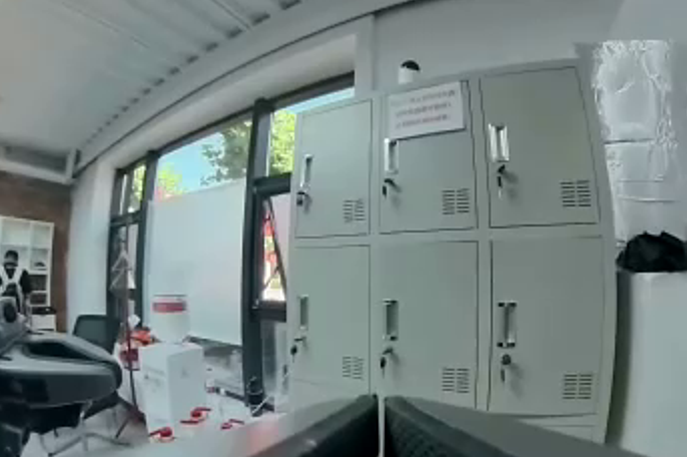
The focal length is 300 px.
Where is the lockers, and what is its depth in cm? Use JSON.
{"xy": [447, 259], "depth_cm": 77.3}
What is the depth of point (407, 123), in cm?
86.0
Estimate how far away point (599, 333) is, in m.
0.607
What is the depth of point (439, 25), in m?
1.381
